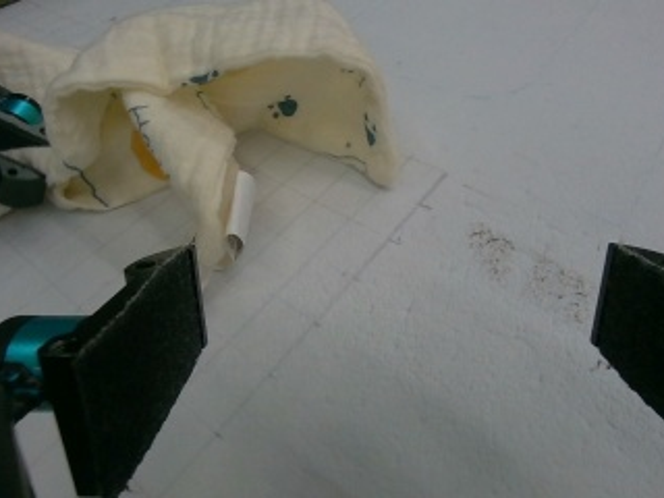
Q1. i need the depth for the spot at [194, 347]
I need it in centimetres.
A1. 9.5 centimetres

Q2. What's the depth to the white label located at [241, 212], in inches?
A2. 6.9 inches

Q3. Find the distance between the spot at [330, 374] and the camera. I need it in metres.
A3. 0.148 metres

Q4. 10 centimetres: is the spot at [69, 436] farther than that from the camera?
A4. no

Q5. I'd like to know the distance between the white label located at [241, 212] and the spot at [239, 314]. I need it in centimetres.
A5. 3.9 centimetres

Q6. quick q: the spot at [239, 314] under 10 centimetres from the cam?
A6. no

